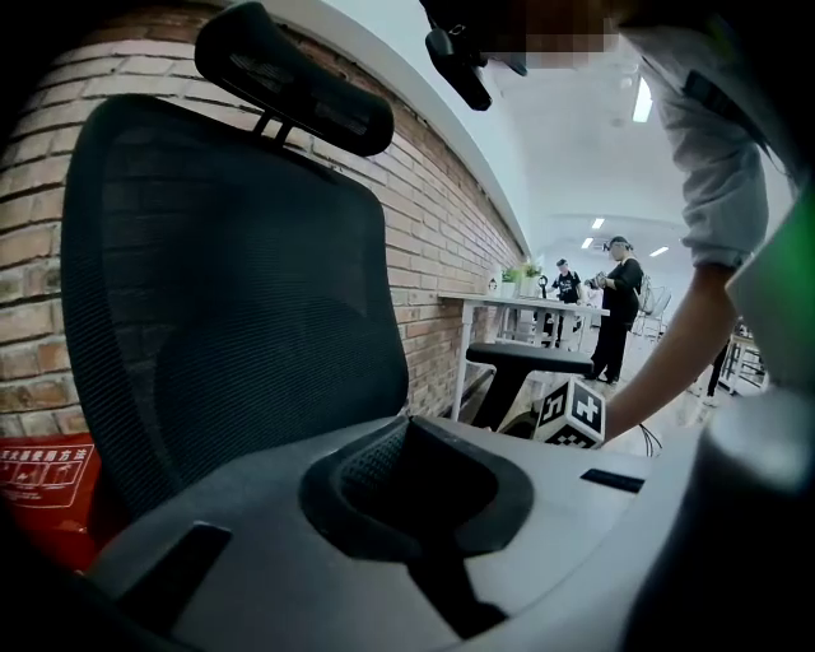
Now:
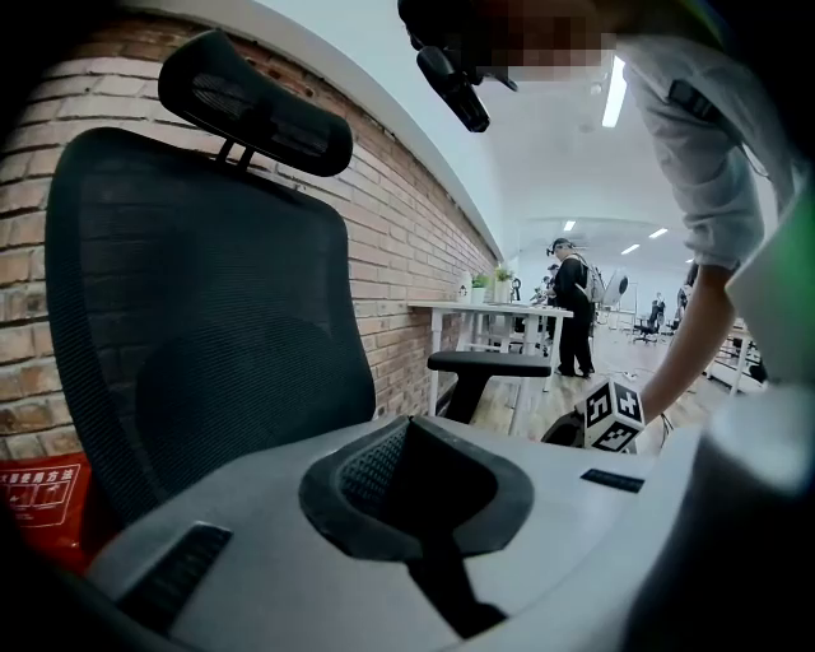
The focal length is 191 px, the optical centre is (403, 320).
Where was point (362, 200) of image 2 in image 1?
[396, 185]
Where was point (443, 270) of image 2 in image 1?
[473, 262]
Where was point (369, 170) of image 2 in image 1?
[403, 155]
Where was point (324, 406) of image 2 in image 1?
[357, 396]
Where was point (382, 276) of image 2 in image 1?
[414, 265]
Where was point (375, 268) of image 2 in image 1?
[407, 255]
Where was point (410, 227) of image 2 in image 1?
[442, 216]
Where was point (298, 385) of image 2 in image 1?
[333, 372]
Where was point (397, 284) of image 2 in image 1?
[429, 274]
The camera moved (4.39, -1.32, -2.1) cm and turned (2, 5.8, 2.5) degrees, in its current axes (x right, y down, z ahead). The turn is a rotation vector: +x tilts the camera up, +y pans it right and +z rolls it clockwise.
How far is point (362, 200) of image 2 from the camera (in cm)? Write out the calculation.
Same point in image 1: (396, 185)
Lens distortion: too large to triangulate
Depth by eye ≈ 60.6 cm
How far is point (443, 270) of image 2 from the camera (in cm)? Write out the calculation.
Same point in image 1: (473, 262)
Lens distortion: small
Without the rotation = (473, 262) rotated by (-2, -5.8, -2.5) degrees = (449, 268)
Shift in x = 449 - 443 = 6 px, too small to triangulate
Depth by eye ≈ 120.6 cm
